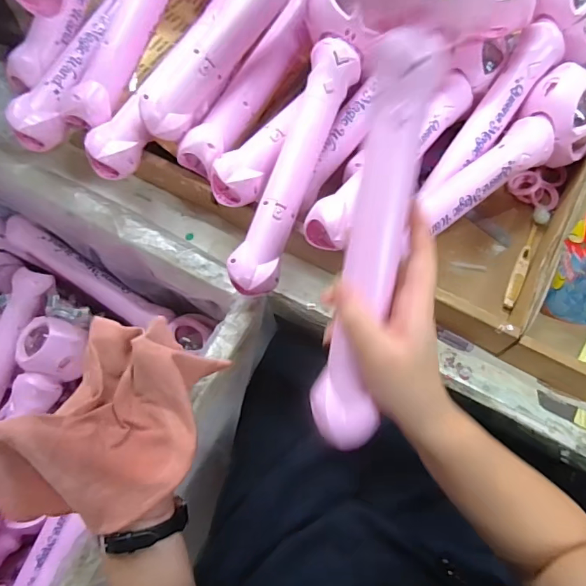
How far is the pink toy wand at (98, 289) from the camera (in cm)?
59.4
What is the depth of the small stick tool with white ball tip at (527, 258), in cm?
50.2
